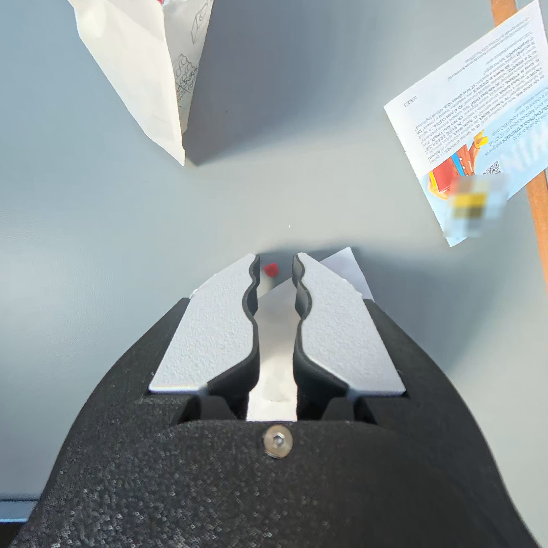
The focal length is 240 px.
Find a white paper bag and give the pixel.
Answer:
(140, 67)

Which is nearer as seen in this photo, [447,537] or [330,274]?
[447,537]

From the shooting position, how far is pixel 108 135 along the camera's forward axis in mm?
123

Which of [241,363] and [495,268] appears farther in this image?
[495,268]

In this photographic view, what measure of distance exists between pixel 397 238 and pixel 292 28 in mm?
137

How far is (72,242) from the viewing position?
12.6 centimetres

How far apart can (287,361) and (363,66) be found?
181 millimetres

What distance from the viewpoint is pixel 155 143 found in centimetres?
12.8

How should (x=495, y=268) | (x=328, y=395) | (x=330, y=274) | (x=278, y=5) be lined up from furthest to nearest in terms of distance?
(x=495, y=268) → (x=278, y=5) → (x=330, y=274) → (x=328, y=395)

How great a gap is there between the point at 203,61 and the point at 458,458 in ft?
0.607

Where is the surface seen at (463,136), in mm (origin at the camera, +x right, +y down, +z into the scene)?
(125, -91, 158)

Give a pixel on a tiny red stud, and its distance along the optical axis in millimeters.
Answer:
[270, 269], 148 millimeters

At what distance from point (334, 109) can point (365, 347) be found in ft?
0.458

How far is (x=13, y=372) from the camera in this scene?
129mm

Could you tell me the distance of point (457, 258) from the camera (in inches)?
6.86

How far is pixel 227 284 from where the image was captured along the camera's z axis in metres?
0.101

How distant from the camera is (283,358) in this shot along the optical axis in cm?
14.1

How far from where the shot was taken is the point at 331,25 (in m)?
0.137

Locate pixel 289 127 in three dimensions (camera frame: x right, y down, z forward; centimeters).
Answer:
(0.9, -8.4, 14.0)
